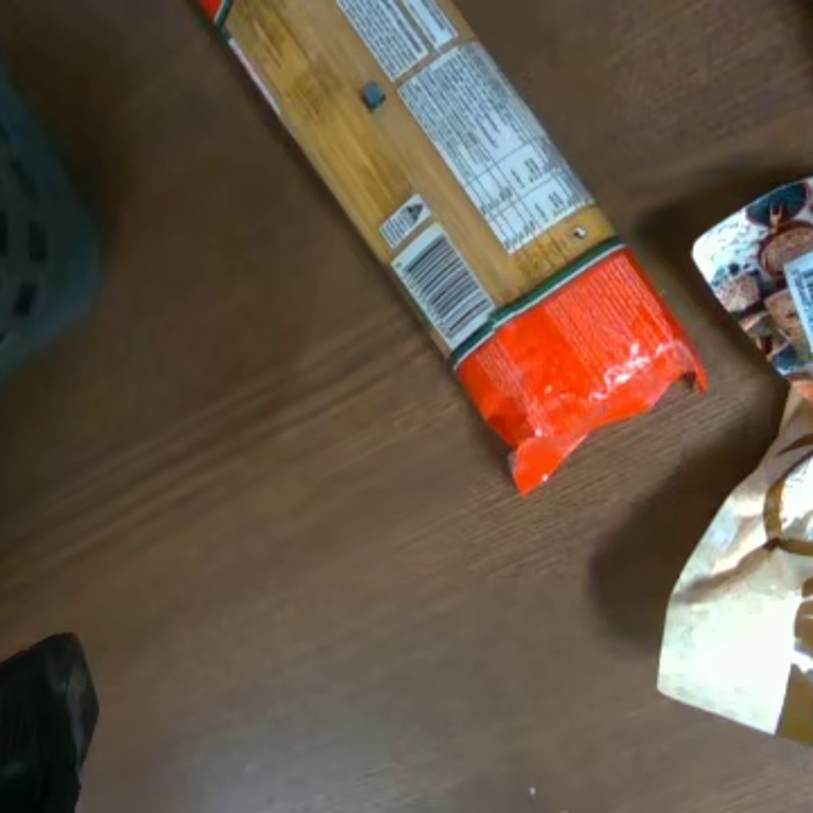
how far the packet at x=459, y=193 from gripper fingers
Approximately 8.7 inches.
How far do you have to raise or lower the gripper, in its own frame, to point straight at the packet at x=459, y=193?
1.1 inches up.
